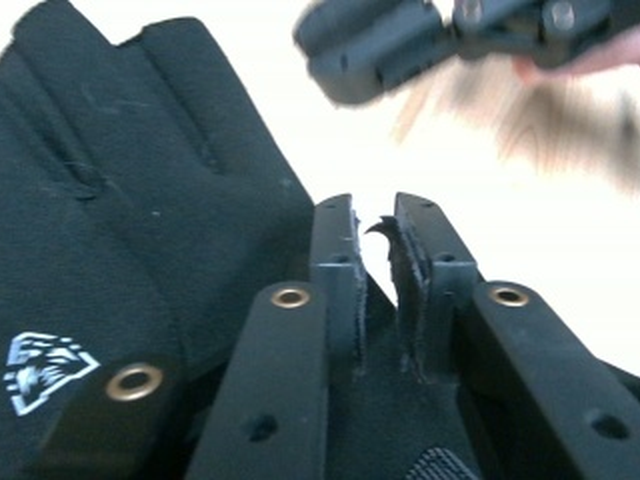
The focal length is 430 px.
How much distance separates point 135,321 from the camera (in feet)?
0.379

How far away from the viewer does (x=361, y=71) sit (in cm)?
12.1

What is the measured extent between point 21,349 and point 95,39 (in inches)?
4.03

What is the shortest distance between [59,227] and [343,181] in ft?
0.308

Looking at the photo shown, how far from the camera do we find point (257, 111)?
0.162m

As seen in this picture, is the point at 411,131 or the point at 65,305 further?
the point at 411,131

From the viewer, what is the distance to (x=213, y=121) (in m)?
0.155

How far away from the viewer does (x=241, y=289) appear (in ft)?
0.425

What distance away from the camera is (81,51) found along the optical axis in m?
0.143

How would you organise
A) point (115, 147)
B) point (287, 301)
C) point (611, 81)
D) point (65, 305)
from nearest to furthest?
point (287, 301) → point (65, 305) → point (115, 147) → point (611, 81)

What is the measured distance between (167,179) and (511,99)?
17.6 cm

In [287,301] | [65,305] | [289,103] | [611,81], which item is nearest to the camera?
[287,301]

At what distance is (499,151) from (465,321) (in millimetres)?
148

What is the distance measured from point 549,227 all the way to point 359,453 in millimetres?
136

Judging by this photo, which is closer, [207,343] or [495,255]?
[207,343]

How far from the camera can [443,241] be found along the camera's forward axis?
0.286 feet

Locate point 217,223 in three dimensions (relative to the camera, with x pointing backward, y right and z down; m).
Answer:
(-0.137, -0.032, -0.005)

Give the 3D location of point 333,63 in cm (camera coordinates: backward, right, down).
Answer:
(-12.4, 0.4, -5.1)

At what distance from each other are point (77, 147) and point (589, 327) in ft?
0.656

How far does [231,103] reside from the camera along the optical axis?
0.160m

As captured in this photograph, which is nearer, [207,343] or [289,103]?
[207,343]

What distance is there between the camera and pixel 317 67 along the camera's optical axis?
128 mm

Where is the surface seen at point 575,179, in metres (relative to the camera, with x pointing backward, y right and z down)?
(-0.211, 0.129, -0.031)
